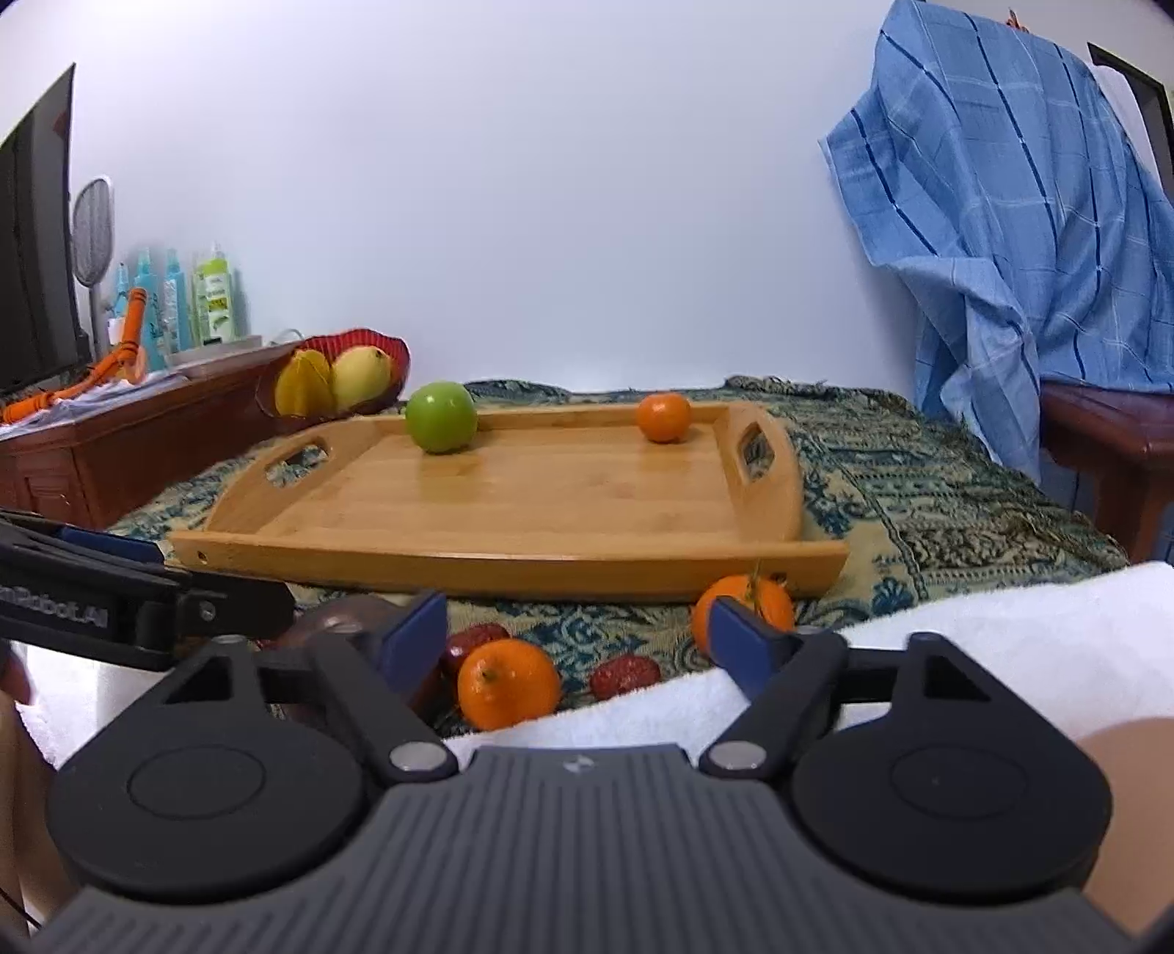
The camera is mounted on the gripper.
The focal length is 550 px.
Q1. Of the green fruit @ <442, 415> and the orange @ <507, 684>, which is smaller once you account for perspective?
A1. orange

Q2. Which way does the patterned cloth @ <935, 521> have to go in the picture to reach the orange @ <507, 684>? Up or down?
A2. down

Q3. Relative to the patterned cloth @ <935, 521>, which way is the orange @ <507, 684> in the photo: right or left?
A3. left

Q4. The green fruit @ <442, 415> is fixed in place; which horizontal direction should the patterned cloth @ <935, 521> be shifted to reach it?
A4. left

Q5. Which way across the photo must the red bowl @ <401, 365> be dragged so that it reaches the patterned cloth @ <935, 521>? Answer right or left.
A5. right

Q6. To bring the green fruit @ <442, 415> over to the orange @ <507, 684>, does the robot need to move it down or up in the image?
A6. down

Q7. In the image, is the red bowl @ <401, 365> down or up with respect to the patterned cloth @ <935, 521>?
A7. up

